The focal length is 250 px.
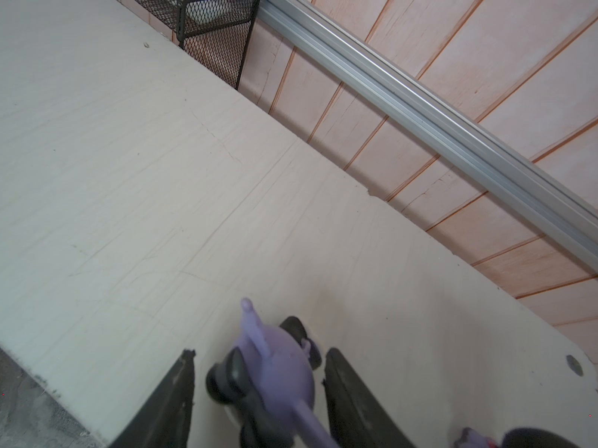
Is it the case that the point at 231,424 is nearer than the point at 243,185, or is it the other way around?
the point at 231,424

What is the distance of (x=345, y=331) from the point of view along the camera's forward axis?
0.470 ft

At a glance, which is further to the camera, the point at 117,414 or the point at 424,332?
the point at 424,332

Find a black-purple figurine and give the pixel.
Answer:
[276,367]

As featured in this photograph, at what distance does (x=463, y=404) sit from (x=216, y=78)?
26.5 cm

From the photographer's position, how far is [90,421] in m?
0.08

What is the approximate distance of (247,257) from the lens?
5.47 inches

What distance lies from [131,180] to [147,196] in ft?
0.04

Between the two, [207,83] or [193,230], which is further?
[207,83]

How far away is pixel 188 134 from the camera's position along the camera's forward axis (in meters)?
0.16

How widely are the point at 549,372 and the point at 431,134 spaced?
0.666ft

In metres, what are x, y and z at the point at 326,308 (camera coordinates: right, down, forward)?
(0.014, 0.044, 0.145)

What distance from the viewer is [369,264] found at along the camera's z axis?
174 mm

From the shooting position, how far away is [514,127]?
28.7 cm

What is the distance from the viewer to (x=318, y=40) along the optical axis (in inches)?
11.08

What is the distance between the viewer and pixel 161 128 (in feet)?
0.51

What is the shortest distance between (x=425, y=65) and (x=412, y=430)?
11.95 inches

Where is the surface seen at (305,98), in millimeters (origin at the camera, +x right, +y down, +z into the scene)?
(7, -167, 360)
